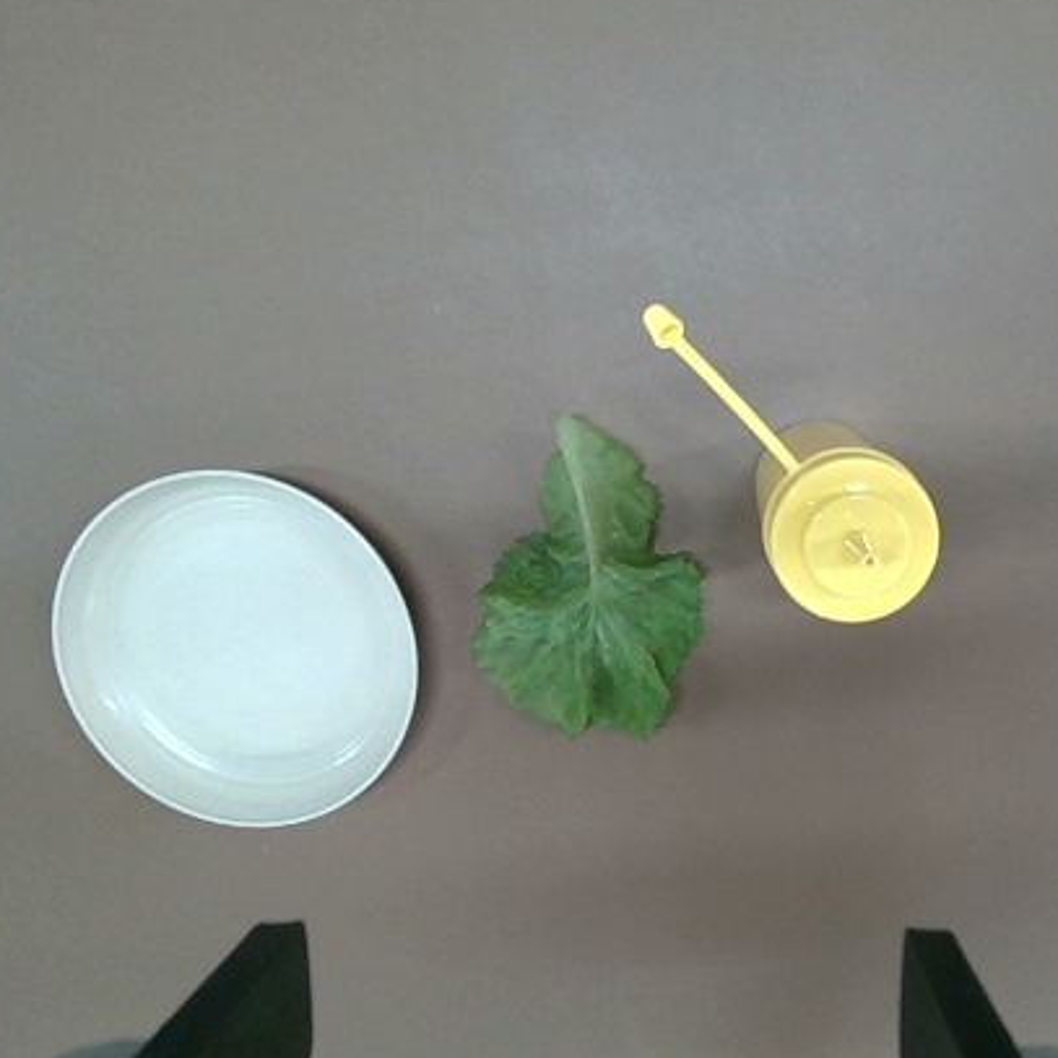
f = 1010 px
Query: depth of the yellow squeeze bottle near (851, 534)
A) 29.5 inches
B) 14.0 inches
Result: B
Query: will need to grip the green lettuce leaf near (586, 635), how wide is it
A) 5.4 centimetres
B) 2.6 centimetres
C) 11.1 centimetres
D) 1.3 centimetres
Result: C
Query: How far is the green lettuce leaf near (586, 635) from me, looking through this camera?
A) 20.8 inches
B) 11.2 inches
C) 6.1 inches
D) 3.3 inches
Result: A
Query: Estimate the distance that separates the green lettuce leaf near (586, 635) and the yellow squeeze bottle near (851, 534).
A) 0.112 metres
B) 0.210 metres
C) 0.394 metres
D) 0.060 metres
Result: B
